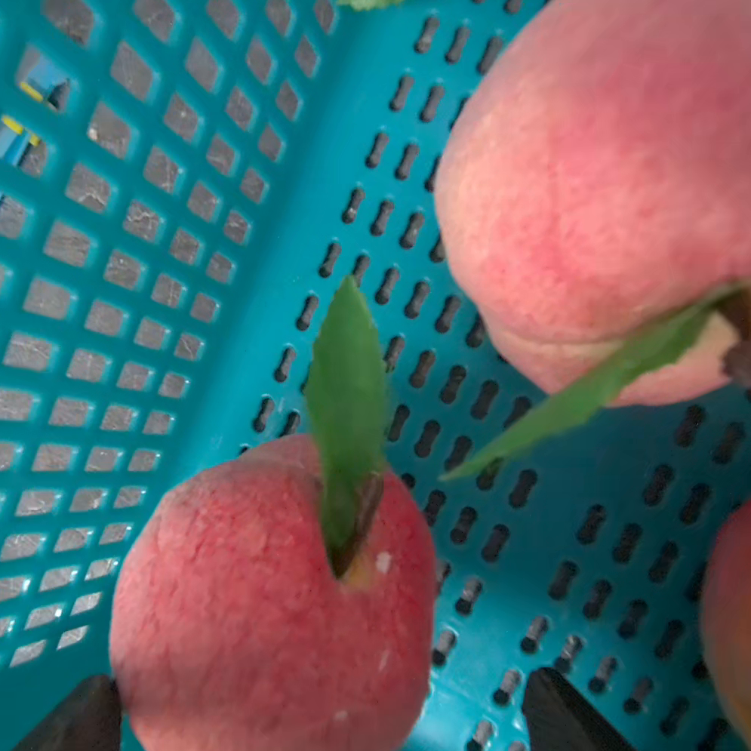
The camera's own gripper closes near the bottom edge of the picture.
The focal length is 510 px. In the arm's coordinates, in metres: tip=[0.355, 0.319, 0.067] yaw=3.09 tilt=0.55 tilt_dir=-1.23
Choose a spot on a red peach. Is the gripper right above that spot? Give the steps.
Red peach: at (272, 662)
Going straight down, the gripper lands at: (322, 718)
Gap right in the picture ≈ -0.006 m
Gap up in the picture ≈ 0.015 m
Picture right, in the arm's axes = (cos(yaw), sin(yaw)) = (cos(3.09), sin(3.09)) = (-0.999, 0.052)
Picture up, in the arm's axes = (-sin(yaw), cos(yaw)) = (-0.052, -0.999)
Move = gap right × picture right + gap up × picture up = -0.006 × (-0.999, 0.052) + 0.015 × (-0.052, -0.999) = (0.005, -0.015) m
Target = tip + move = (0.355, 0.319) + (0.005, -0.015) = (0.360, 0.304) m
Distance to move = √(0.005² + (-0.015)²) = 0.016 m
Lined up (within 0.02 m)? 0.016 < 0.02, so yes
